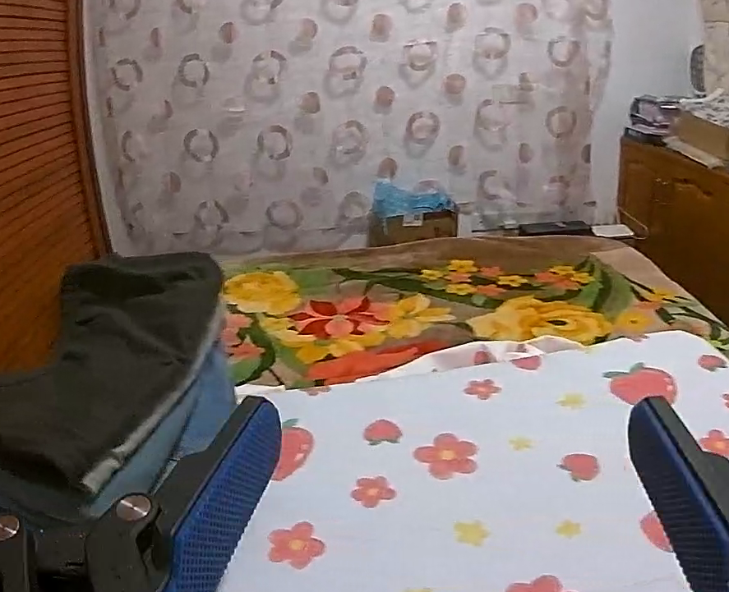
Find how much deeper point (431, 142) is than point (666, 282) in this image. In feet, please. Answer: 2.6
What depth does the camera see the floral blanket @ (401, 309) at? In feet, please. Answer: 4.0
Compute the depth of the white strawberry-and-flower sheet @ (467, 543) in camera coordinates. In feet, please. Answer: 1.1
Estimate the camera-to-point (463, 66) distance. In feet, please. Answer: 6.3
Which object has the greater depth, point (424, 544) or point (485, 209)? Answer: point (485, 209)
